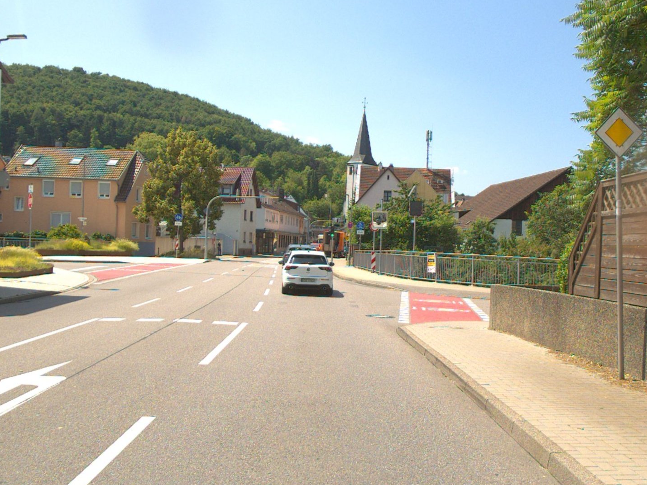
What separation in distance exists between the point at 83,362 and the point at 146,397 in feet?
7.85

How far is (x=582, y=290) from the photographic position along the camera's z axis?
10.4 metres

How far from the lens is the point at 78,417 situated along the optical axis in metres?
6.46

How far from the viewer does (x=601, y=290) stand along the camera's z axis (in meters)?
9.58

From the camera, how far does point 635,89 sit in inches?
383

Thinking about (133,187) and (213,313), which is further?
(133,187)

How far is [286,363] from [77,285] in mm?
17978

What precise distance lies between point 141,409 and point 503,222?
217 feet

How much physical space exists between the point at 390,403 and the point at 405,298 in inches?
699

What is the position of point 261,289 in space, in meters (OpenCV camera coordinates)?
(-2.21, 1.62, 26.24)

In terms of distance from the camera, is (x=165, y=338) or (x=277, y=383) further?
(x=165, y=338)

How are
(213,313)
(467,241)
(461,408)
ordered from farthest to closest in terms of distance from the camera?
(467,241)
(213,313)
(461,408)

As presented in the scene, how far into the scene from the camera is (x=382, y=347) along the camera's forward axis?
1200 cm

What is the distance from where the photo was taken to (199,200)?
6469cm

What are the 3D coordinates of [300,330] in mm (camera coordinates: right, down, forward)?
(-442, 1628, 14111)

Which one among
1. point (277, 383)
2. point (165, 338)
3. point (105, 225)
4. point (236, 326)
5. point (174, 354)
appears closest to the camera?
point (277, 383)

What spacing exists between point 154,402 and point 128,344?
4.02 m

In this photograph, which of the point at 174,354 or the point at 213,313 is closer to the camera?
the point at 174,354

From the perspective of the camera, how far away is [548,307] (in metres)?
11.6

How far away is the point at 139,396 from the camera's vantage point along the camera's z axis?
748 cm

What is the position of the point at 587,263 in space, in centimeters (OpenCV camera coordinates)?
(374, 28, 1021)

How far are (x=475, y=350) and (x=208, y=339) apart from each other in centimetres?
430

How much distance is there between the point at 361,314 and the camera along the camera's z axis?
18706 millimetres
